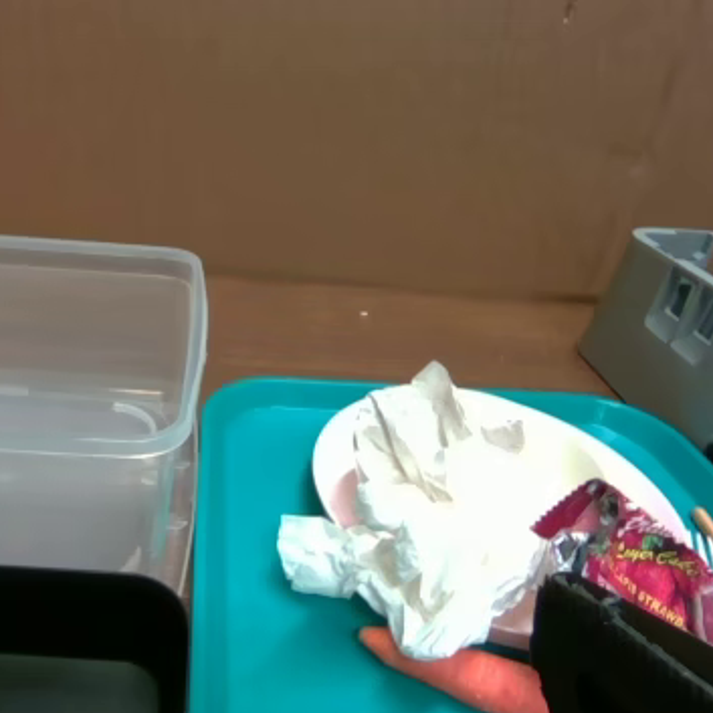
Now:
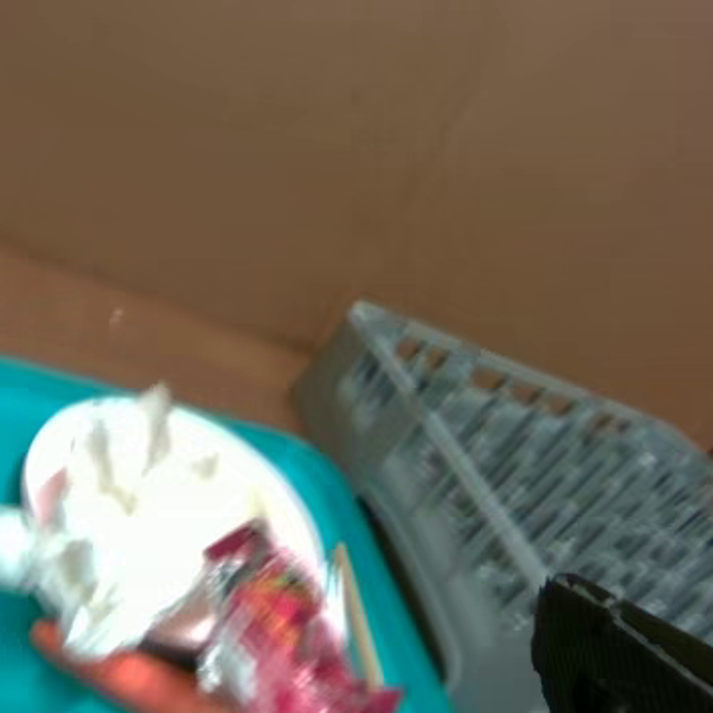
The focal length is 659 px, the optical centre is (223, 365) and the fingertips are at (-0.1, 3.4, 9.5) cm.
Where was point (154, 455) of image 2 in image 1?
[447, 436]
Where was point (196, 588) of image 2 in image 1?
[537, 571]
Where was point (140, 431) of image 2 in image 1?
[424, 413]
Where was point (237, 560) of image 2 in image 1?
[579, 533]
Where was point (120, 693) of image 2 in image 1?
[478, 694]
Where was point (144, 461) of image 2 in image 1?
[437, 444]
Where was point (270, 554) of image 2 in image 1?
[621, 520]
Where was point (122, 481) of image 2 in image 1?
[419, 469]
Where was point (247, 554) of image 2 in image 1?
[590, 524]
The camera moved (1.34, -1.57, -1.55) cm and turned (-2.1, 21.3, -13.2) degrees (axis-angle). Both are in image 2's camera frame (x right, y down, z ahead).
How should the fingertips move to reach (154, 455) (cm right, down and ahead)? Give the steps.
In image 1: (447, 436)
Lens distortion: small
Without the rotation = (447, 436) rotated by (2.1, -21.3, 13.2) degrees = (178, 428)
Disparity in y = 428 - 455 = -27 px
Pixels from centre = 428 - 365 = 63 px
Depth = (focal length · move down - pixels from centre · move ahead) / disparity = (659 · (-1.57) - 63 · (-1.55)) / (-27) = (-1034.63 - (-97.65)) / (-27) = -936.98 / (-27) = 34.7 cm
Right of the camera = (x - centre x) · depth / focal length = (154 - 223) · 34.7 / 659 = -3.6 cm
Down from the camera = (y - centre y) · depth / focal length = (455 - 365) · 34.7 / 659 = 4.7 cm
Offset = (right, down, depth) - fingertips = (-3.6, 4.7, 34.7) - (-0.1, 3.4, 9.5) = (-3.5, 1.3, 25.2) cm
Between the fingers? no
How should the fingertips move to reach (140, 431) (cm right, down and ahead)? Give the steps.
In image 1: (424, 413)
Lens distortion: small
Without the rotation = (424, 413) rotated by (2.1, -21.3, 13.2) degrees = (162, 402)
Disparity in y = 402 - 431 = -29 px
Pixels from centre = 402 - 365 = 37 px
Depth = (focal length · move down - pixels from centre · move ahead) / disparity = (659 · (-1.57) - 37 · (-1.55)) / (-29) = (-1034.63 - (-57.35)) / (-29) = -977.28 / (-29) = 33.7 cm
Right of the camera = (x - centre x) · depth / focal length = (140 - 223) · 33.7 / 659 = -4.2 cm
Down from the camera = (y - centre y) · depth / focal length = (431 - 365) · 33.7 / 659 = 3.4 cm
Offset = (right, down, depth) - fingertips = (-4.2, 3.4, 33.7) - (-0.1, 3.4, 9.5) = (-4.1, 0.0, 24.2) cm
Between the fingers? no
